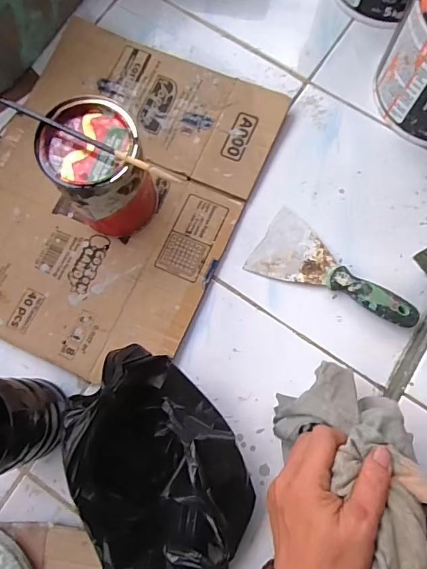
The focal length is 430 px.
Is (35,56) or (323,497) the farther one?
(35,56)

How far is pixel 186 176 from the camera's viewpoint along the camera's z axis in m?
0.556

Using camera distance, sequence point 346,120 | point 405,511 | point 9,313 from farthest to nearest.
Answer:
point 346,120
point 9,313
point 405,511

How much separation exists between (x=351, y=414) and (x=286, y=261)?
0.216 metres

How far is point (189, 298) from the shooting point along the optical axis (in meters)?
0.514

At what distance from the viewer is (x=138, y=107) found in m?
0.582

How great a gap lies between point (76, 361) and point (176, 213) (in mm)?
217

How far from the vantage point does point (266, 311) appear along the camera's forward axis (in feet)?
1.701

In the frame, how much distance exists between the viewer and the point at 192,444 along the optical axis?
0.390 metres

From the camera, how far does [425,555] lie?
29.3 centimetres

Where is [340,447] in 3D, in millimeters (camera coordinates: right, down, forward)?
(95, 122, 320)

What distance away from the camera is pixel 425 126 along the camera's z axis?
532 mm

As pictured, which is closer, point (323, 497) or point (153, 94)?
point (323, 497)

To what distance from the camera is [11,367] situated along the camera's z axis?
501 mm

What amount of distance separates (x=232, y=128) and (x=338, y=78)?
17.3 cm

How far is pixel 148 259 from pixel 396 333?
31.1 centimetres

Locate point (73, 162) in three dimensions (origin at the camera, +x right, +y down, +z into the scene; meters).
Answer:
(-0.140, -0.122, 0.427)

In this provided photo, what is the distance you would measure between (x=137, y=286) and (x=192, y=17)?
0.418 meters

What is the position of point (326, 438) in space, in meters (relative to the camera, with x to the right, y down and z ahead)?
(0.085, 0.116, 0.320)

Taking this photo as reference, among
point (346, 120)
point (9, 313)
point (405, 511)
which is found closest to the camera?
point (405, 511)

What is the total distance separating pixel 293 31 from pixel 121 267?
0.430 metres

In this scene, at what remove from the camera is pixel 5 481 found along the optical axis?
1.576 ft

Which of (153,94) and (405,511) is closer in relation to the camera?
(405,511)
